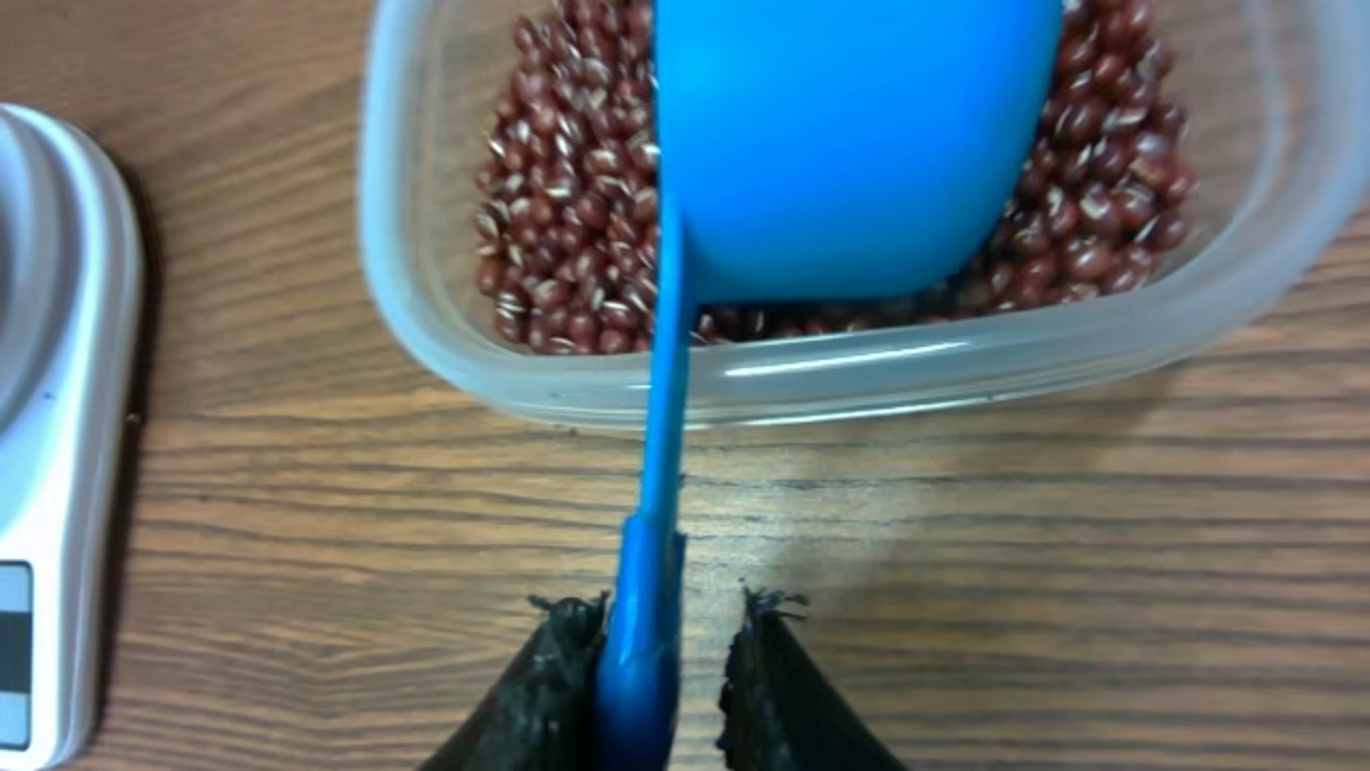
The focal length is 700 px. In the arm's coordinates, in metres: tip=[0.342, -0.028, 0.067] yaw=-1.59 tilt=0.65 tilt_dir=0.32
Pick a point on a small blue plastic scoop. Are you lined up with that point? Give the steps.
Small blue plastic scoop: at (848, 110)
Going straight down, the gripper lands at: (678, 637)
Gap right in the image ≈ 0.025 m
Gap up in the image ≈ 0.066 m
Image right, in the arm's axes = (cos(yaw), sin(yaw)) = (cos(-1.59), sin(-1.59)) = (-0.019, -1.000)
Image up, in the arm's axes = (-sin(yaw), cos(yaw)) = (1.000, -0.019)
Move = gap right × image right + gap up × image up = 0.025 × (-0.019, -1.000) + 0.066 × (1.000, -0.019) = (0.066, -0.026) m
Target = tip + move = (0.342, -0.028) + (0.066, -0.026) = (0.408, -0.054) m
Distance to move = √(0.066² + (-0.026)²) = 0.071 m
Lined up (within 0.02 m)? 0.071 ≥ 0.02, so no
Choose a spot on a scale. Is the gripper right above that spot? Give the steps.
Scale: at (69, 223)
Going straight down, the gripper lands at: (678, 637)
Gap right in the image ≈ -0.219 m
Gap up in the image ≈ 0.107 m
Image right, in the arm's axes = (cos(yaw), sin(yaw)) = (cos(-1.59), sin(-1.59)) = (-0.019, -1.000)
Image up, in the arm's axes = (-sin(yaw), cos(yaw)) = (1.000, -0.019)
Move = gap right × image right + gap up × image up = -0.219 × (-0.019, -1.000) + 0.107 × (1.000, -0.019) = (0.111, 0.217) m
Target = tip + move = (0.342, -0.028) + (0.111, 0.217) = (0.453, 0.189) m
Distance to move = √(0.111² + 0.217²) = 0.244 m
Lined up (within 0.02 m)? 0.244 ≥ 0.02, so no
